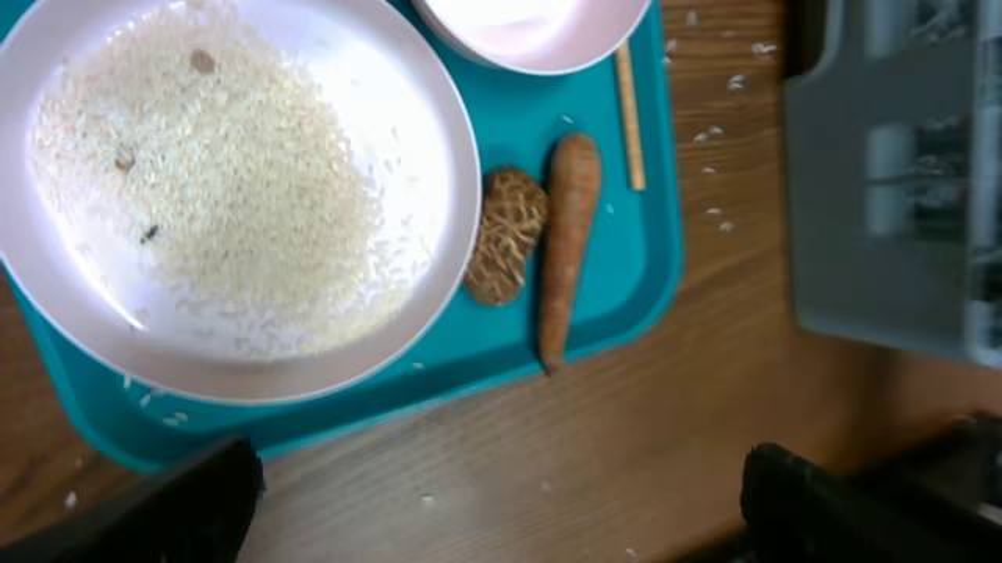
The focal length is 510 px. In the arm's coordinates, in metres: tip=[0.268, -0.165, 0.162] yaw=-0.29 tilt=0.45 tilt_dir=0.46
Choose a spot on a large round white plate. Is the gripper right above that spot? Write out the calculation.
Large round white plate: pixel (378, 69)
Where the gripper would land: (389, 304)
Error right in the picture ≈ -0.002 m
Error up in the picture ≈ 0.109 m
Picture right, in the arm's axes = (cos(yaw), sin(yaw)) = (cos(-0.29), sin(-0.29)) = (0.958, -0.286)
Picture up, in the arm's axes = (-sin(yaw), cos(yaw)) = (0.286, 0.958)
Move = error right × picture right + error up × picture up = -0.002 × (0.958, -0.286) + 0.109 × (0.286, 0.958) = (0.029, 0.105) m
Target = tip + move = (0.268, -0.165) + (0.029, 0.105) = (0.297, -0.060) m
Distance to move = √(0.029² + 0.105²) = 0.109 m
Lined up (within 0.02 m)? 0.109 ≥ 0.02, so no
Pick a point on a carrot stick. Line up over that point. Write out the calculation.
Carrot stick: pixel (575, 169)
Where the gripper would land: (389, 304)
Error right in the picture ≈ 0.089 m
Error up in the picture ≈ 0.065 m
Picture right, in the arm's axes = (cos(yaw), sin(yaw)) = (cos(-0.29), sin(-0.29)) = (0.958, -0.286)
Picture up, in the arm's axes = (-sin(yaw), cos(yaw)) = (0.286, 0.958)
Move = error right × picture right + error up × picture up = 0.089 × (0.958, -0.286) + 0.065 × (0.286, 0.958) = (0.104, 0.037) m
Target = tip + move = (0.268, -0.165) + (0.104, 0.037) = (0.372, -0.128) m
Distance to move = √(0.104² + 0.037²) = 0.110 m
Lined up before the move (within 0.02 m)? 0.110 ≥ 0.02, so no
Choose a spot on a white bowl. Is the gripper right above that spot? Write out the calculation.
White bowl: pixel (544, 38)
Where the gripper would land: (389, 304)
Error right in the picture ≈ 0.078 m
Error up in the picture ≈ 0.130 m
Picture right, in the arm's axes = (cos(yaw), sin(yaw)) = (cos(-0.29), sin(-0.29)) = (0.958, -0.286)
Picture up, in the arm's axes = (-sin(yaw), cos(yaw)) = (0.286, 0.958)
Move = error right × picture right + error up × picture up = 0.078 × (0.958, -0.286) + 0.130 × (0.286, 0.958) = (0.112, 0.102) m
Target = tip + move = (0.268, -0.165) + (0.112, 0.102) = (0.380, -0.063) m
Distance to move = √(0.112² + 0.102²) = 0.151 m
Lined up (within 0.02 m)? 0.151 ≥ 0.02, so no
